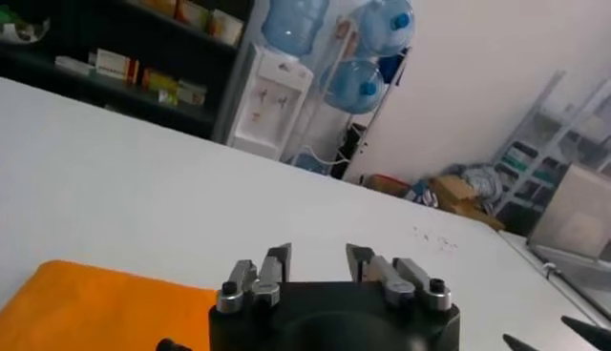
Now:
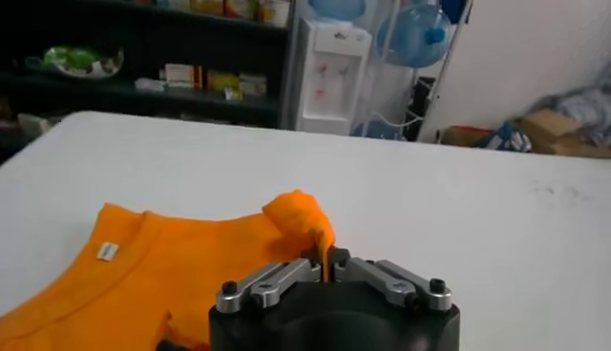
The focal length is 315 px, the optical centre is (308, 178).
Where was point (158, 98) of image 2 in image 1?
[80, 82]
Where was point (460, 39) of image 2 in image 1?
[390, 97]
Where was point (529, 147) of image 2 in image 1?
[436, 205]
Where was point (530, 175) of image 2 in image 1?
[414, 222]
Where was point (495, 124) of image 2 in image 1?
[411, 179]
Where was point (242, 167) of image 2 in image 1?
[133, 162]
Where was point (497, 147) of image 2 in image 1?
[412, 200]
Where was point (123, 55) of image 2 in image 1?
[49, 26]
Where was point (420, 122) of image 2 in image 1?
[346, 164]
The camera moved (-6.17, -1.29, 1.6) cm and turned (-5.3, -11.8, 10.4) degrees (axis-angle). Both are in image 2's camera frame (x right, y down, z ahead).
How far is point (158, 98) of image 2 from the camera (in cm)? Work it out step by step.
Same point in image 1: (80, 82)
Lens distortion: small
Without the rotation = (80, 82) rotated by (5.3, 11.8, -10.4) degrees = (149, 97)
Parallax in x = 149 - 158 = -9 px, too small to triangulate
Estimated depth: about 152.1 cm
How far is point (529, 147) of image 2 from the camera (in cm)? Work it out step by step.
Same point in image 1: (436, 205)
Lens distortion: small
Without the rotation = (436, 205) rotated by (5.3, 11.8, -10.4) degrees = (520, 145)
Parallax in x = 520 - 529 = -9 px, too small to triangulate
Estimated depth: about 196.6 cm
